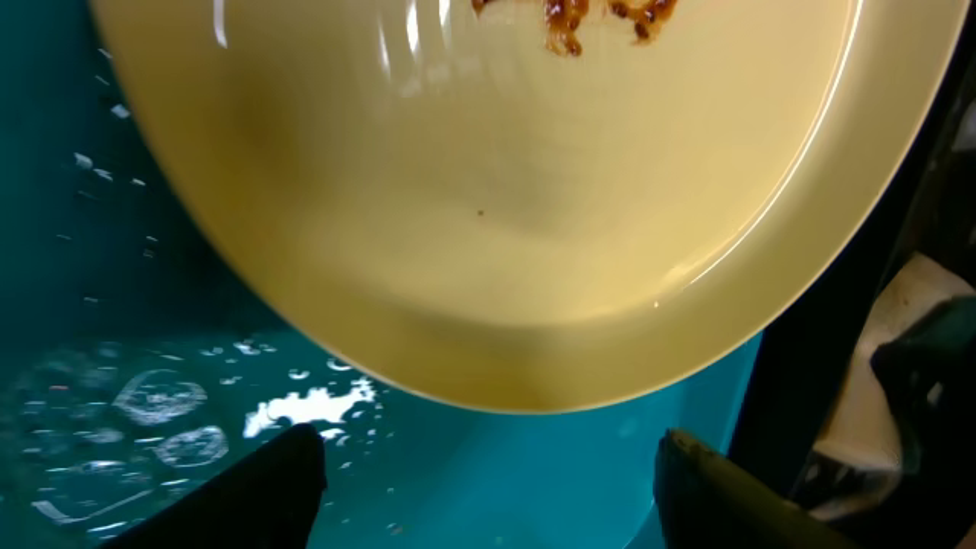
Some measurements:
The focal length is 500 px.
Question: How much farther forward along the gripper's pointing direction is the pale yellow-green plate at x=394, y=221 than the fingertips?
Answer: Approx. 3.5 cm.

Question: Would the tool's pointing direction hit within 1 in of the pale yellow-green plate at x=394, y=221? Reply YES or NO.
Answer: NO

